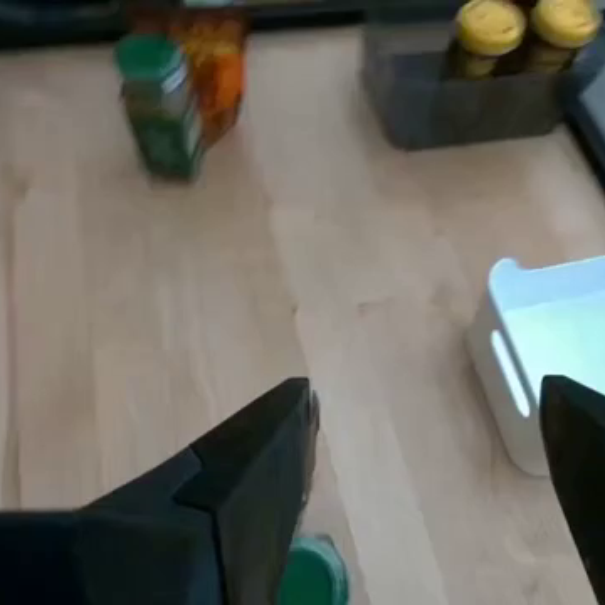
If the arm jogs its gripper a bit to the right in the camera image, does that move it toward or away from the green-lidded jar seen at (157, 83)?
away from

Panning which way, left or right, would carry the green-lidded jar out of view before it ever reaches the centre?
right

